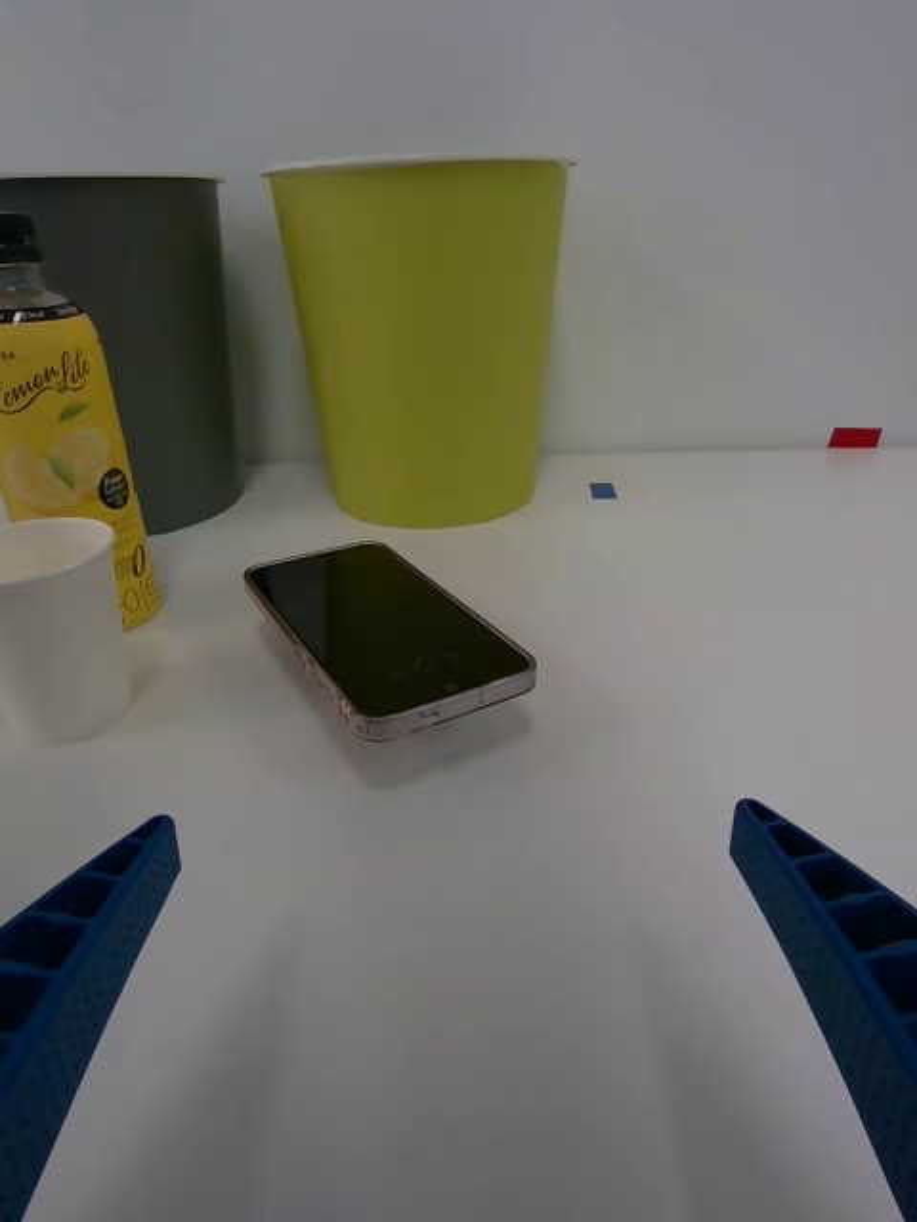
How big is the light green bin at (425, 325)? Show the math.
Physical span ≈ 22.8 cm
Opposite edges: (418, 159), (418, 526)
Span in pixels = 526 - 159 = 367 px
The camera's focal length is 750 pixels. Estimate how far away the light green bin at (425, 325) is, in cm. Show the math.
Depth = focal length × physical span / span in pixels = 750 × 22.8 / 367 = 46.6 cm
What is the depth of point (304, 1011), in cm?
21.3
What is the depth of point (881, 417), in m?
0.671
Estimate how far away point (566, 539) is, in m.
0.515
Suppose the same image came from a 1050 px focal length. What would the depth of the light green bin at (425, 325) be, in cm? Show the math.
Depth = focal length × physical span / span in pixels = 1050 × 22.8 / 367 = 65.2 cm
